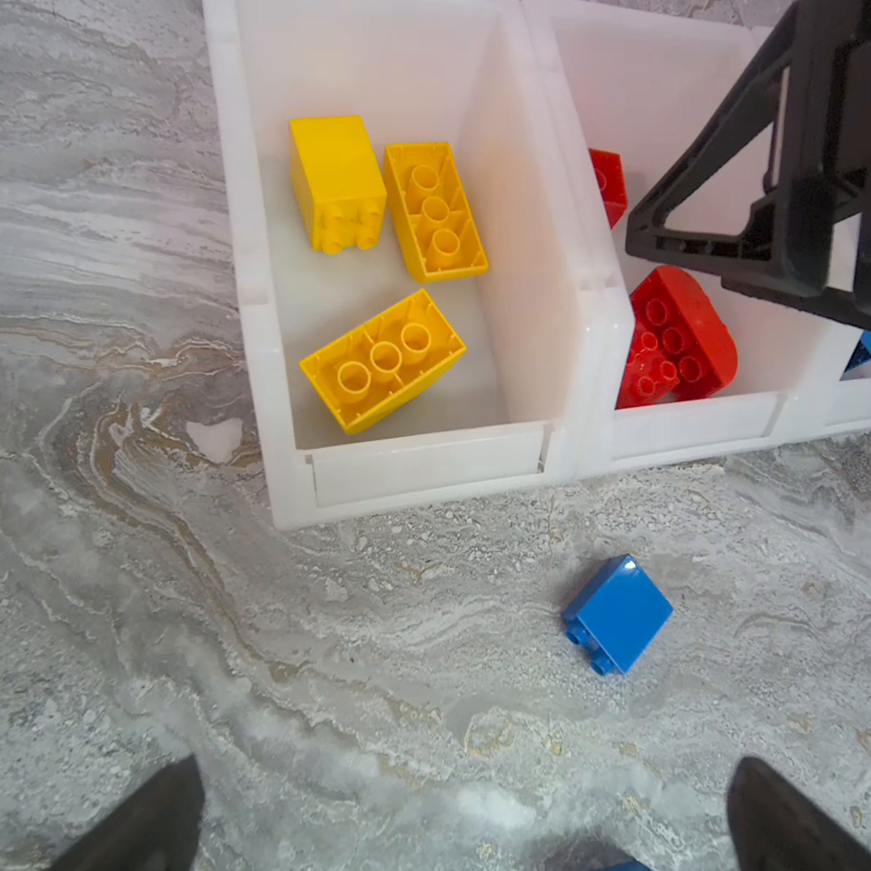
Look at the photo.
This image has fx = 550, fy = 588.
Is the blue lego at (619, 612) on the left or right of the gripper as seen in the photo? Right, I think.
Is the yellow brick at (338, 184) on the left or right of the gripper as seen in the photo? Left, I think.
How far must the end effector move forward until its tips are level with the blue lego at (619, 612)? I'd say 126 mm.
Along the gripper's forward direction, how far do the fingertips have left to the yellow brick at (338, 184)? Still 195 mm.
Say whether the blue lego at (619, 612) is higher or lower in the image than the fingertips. The blue lego at (619, 612) is higher in the image.
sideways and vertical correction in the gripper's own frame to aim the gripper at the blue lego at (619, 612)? Move the gripper 69 mm right and 68 mm down.
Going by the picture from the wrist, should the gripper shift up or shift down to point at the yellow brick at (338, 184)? That's a move up.
